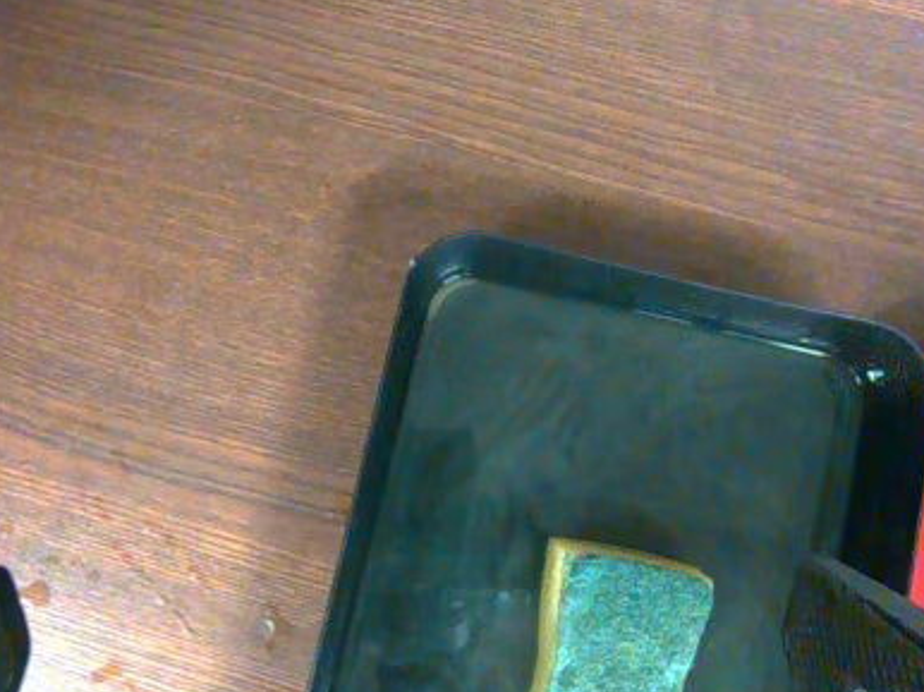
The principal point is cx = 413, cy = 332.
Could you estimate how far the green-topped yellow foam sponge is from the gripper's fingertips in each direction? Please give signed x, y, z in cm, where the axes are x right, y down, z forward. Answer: [7.5, 6.3, 17.3]
